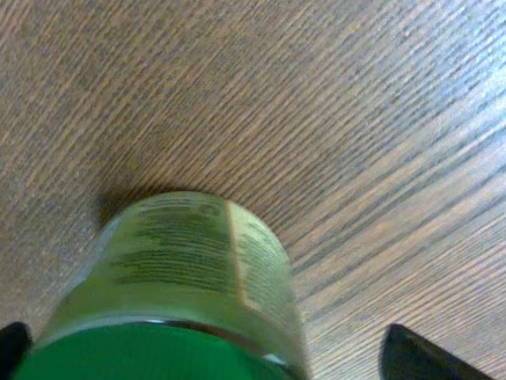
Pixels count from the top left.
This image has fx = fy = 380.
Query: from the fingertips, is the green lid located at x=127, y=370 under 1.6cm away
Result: No
